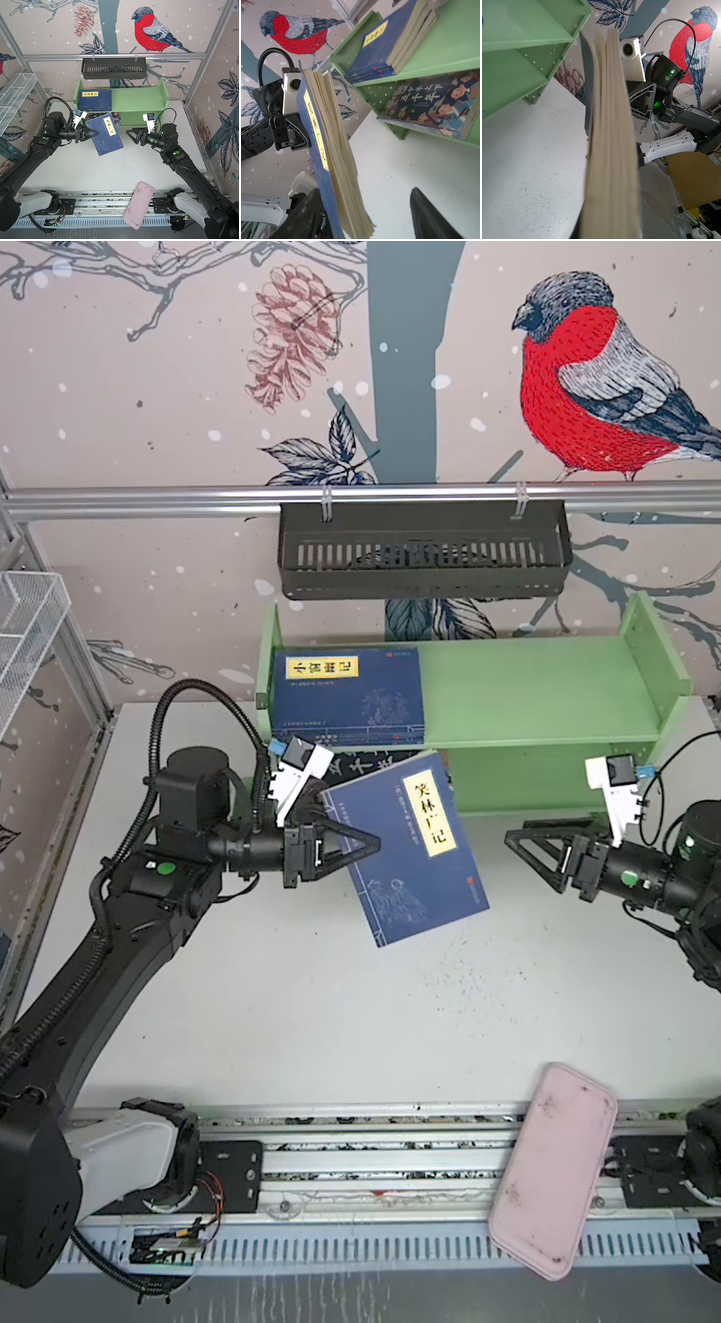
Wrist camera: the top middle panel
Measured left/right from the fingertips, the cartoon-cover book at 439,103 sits 15.8 cm to the right.
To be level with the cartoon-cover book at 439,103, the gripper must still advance 19.9 cm.
